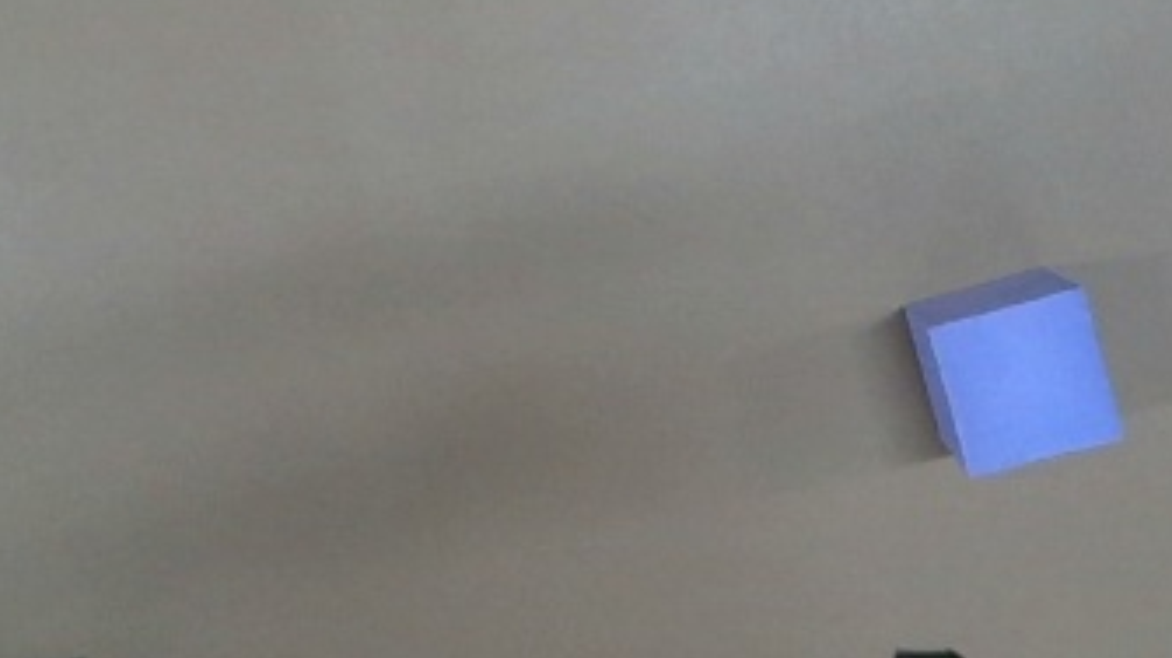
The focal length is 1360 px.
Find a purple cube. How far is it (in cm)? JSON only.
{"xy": [1009, 348], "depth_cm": 50.6}
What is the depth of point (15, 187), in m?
0.59
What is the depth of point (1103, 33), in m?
0.55
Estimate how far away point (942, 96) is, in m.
0.56
